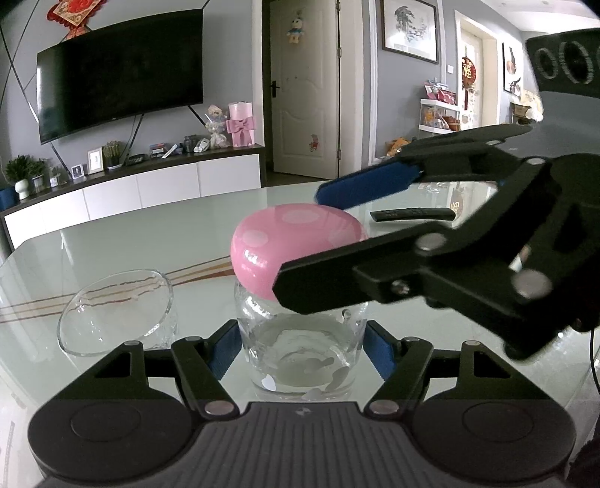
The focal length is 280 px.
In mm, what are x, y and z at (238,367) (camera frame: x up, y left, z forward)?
(-82, 48, 200)

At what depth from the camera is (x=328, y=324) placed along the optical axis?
0.120m

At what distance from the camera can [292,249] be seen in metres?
0.099

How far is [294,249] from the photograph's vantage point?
0.099 metres

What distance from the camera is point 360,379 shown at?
18.5cm

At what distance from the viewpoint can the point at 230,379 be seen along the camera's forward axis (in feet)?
0.621

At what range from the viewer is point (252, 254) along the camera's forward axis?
101 millimetres

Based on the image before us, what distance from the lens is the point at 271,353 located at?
0.125 meters

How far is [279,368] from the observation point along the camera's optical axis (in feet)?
0.418

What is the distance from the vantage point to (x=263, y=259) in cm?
9.9

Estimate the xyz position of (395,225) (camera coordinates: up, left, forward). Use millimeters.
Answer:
(55, -147, 423)
